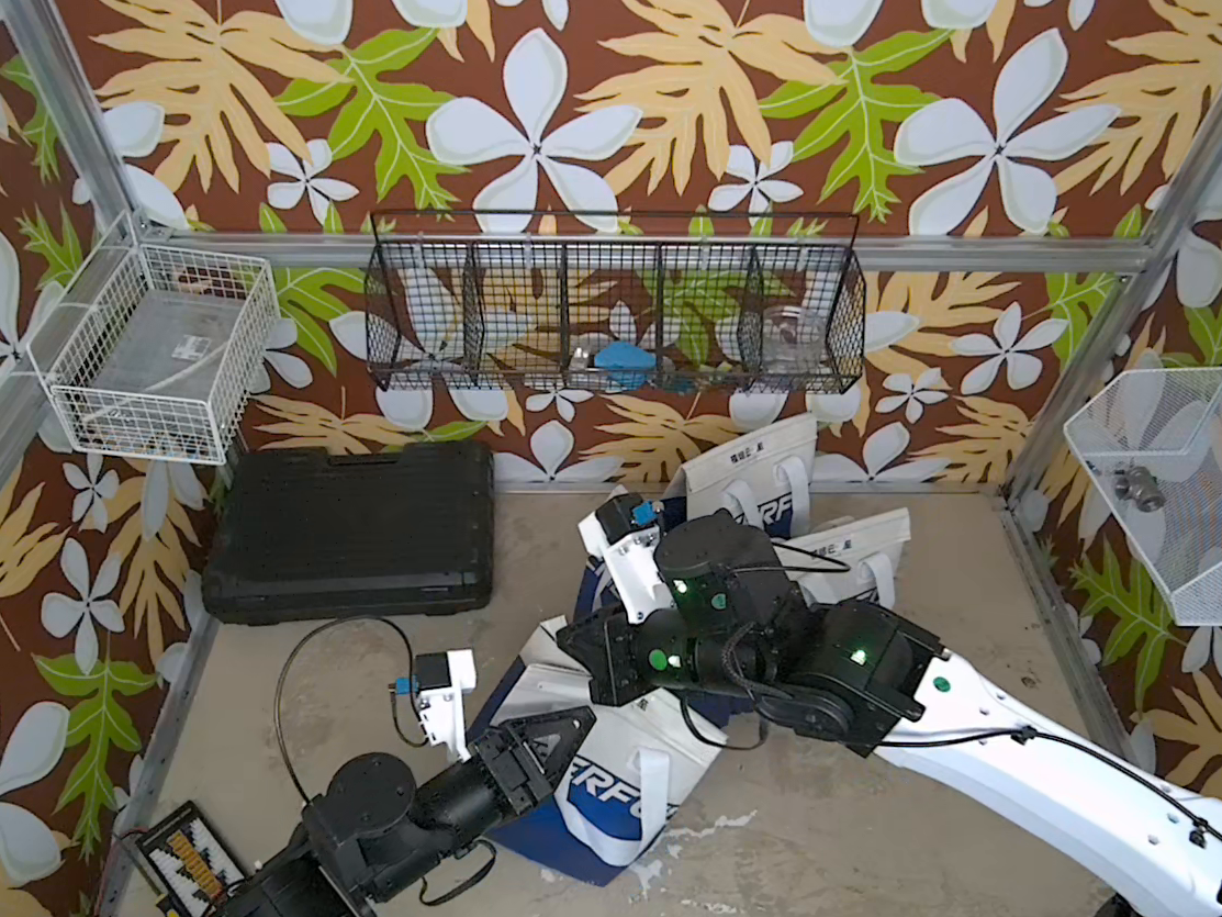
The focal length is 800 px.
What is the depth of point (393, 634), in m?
0.55
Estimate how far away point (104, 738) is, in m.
0.91
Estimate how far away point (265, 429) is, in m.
1.19
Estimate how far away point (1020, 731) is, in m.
0.44
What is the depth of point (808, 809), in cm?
92.1
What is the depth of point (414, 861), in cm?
57.6
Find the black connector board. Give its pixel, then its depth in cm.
(191, 865), 85.3 cm
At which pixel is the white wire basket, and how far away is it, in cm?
(167, 371), 84.8 cm
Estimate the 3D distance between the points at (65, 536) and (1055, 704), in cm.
116.5
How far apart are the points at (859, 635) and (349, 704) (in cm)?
70.2
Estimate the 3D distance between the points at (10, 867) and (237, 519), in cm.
49.3
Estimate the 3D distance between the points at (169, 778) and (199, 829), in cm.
9.7
